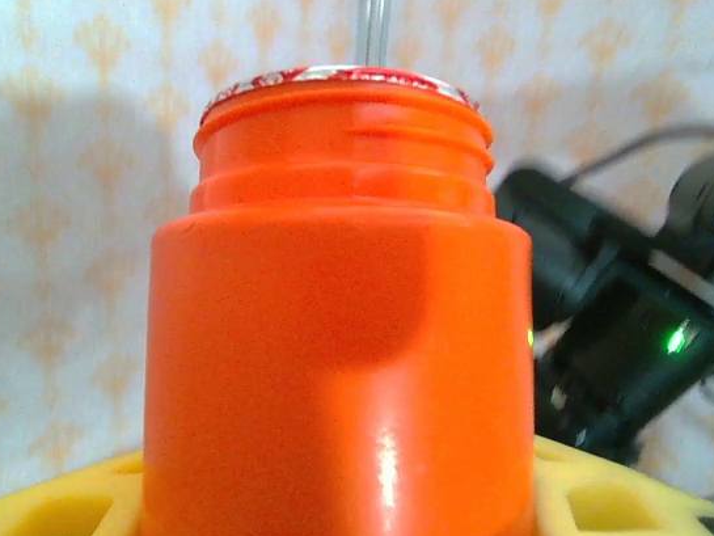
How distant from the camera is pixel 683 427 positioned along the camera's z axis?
24.75 inches

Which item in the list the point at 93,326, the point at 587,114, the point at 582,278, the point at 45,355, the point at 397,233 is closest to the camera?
the point at 397,233

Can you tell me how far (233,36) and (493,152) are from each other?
1.245ft

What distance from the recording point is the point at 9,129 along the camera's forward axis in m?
0.471

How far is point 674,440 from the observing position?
2.087 ft

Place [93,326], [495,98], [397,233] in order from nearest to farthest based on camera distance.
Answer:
1. [397,233]
2. [93,326]
3. [495,98]

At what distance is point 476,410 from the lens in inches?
2.21

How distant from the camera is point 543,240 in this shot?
0.231 meters

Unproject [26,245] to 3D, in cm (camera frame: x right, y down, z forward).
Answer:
(-33.1, -2.2, 50.2)

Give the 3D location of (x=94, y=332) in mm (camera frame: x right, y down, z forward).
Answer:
(-299, 73, 574)

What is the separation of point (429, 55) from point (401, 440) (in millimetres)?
800

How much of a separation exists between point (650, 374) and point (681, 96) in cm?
49.2

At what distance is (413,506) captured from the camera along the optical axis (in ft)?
0.172

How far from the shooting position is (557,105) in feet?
2.198

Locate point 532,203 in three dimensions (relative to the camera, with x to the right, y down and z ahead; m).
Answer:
(0.079, -0.029, 0.235)

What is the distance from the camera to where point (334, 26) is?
0.766 metres

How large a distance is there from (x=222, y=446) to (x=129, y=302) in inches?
23.89

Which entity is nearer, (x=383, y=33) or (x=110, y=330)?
(x=110, y=330)

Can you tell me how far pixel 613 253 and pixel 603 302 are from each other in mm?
26

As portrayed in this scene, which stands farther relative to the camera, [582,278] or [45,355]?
[45,355]

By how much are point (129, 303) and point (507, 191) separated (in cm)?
50.3

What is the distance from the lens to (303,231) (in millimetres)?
50

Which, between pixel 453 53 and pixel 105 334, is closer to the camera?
pixel 105 334
